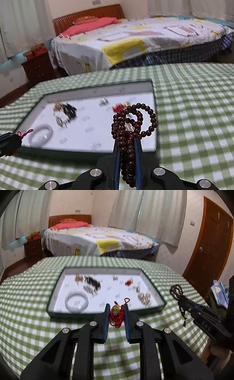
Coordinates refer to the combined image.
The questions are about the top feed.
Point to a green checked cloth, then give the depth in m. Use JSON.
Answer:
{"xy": [221, 128], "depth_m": 0.215}

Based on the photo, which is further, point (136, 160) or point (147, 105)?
point (147, 105)

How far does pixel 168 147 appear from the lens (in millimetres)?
217

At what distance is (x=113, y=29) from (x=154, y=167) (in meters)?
1.504

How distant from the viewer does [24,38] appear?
6.386ft

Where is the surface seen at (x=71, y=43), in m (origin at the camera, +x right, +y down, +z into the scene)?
(-0.375, -0.417, 1.107)

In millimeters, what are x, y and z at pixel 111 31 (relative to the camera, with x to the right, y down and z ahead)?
(-52, -534, 1163)

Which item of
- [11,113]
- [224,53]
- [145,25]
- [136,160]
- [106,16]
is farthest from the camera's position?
[106,16]

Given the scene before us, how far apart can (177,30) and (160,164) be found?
0.988 m

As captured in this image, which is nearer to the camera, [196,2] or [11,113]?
[11,113]

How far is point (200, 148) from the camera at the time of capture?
0.646 feet

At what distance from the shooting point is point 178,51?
0.813m

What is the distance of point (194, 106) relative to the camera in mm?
285

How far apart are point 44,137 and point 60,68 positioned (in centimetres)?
235.3

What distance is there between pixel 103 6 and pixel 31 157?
290.7 centimetres

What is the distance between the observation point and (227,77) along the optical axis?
0.358 metres

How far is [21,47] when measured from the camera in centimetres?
196.0

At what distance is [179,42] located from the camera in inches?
31.37

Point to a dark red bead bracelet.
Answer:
(134, 121)
